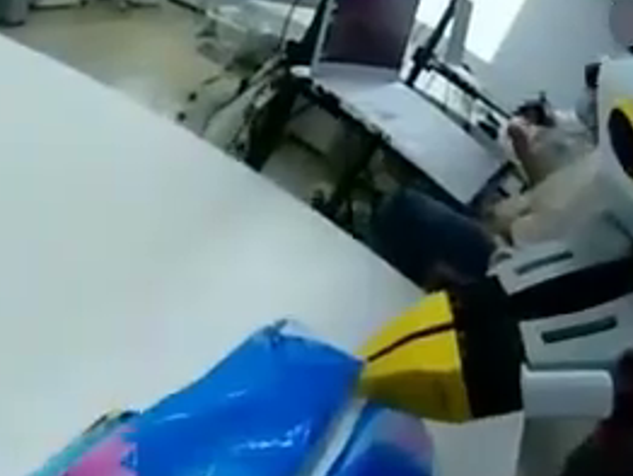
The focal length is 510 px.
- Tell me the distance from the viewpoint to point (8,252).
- 323 mm
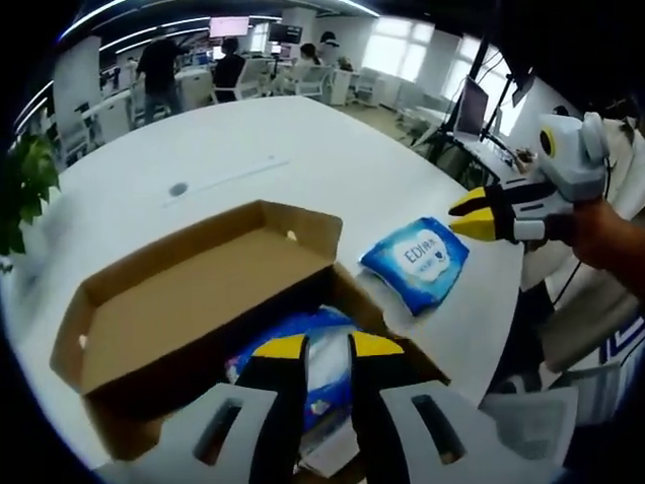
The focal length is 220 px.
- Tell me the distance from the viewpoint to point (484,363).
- 216 mm
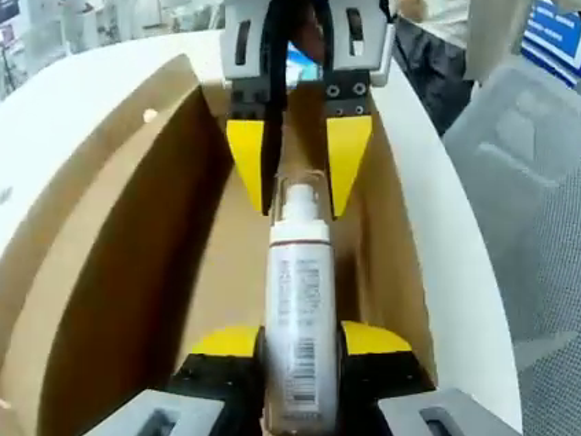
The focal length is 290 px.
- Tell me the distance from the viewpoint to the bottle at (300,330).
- 103 mm
